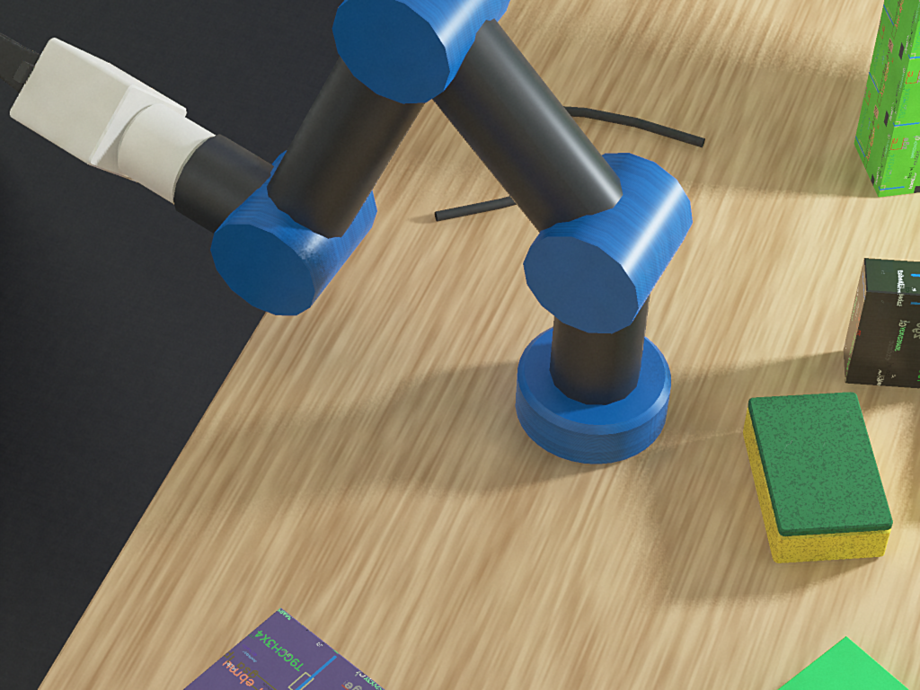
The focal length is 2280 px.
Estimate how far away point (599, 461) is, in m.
1.346
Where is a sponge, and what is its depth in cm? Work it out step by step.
Location: (817, 477)
Edges: (756, 491), (876, 462)
Apparent span = sqrt((876 - 756)^2 + (491 - 462)^2) = 123 px
Physical span: about 7.1 cm
Distance from the camera = focal length * physical span / apparent span = 2280 * 7.1 / 123 = 131.6 cm
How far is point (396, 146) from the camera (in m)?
1.274
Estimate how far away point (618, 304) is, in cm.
124.8
